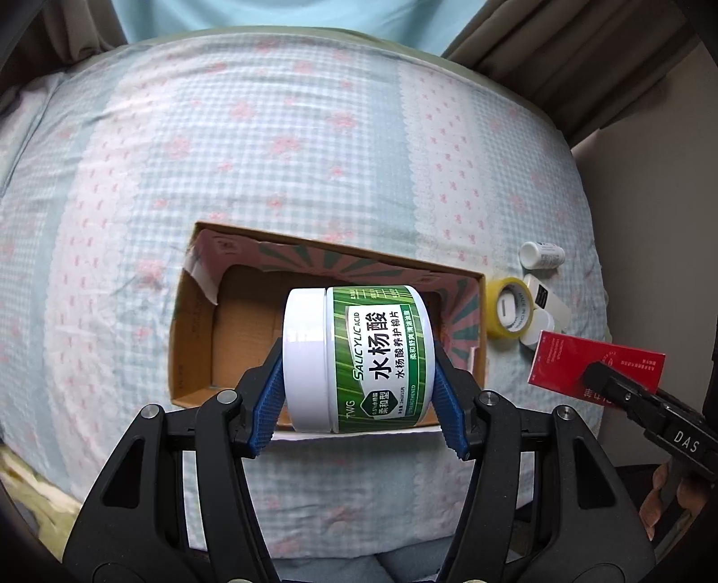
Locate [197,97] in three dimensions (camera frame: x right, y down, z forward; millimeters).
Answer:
(-284, -312, 350)

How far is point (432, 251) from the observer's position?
15.74 inches

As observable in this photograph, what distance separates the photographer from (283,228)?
0.348 m

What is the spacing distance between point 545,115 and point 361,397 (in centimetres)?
101.0

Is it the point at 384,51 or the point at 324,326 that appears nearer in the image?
the point at 324,326

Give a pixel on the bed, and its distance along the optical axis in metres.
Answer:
(269, 157), 0.362 metres

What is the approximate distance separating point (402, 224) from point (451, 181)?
0.435 ft

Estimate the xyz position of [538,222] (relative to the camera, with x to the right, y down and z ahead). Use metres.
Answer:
(0.369, -0.108, 0.477)

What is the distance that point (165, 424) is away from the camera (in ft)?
0.197

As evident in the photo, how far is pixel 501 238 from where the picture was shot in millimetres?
439

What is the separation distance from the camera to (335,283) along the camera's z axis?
348 mm

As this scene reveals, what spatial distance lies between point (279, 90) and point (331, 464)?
0.582 meters

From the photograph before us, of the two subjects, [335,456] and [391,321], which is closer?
[391,321]

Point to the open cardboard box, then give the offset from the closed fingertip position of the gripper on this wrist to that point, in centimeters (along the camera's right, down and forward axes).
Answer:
(198, 314), offset (-16.7, 0.7, 11.9)

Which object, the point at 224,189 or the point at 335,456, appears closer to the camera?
the point at 335,456

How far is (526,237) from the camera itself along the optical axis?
45.9 cm

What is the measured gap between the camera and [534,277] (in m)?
0.429

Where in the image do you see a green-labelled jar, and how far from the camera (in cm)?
[359, 359], 9.1 cm

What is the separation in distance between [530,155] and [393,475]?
2.303 feet

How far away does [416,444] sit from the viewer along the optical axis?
1.074 feet
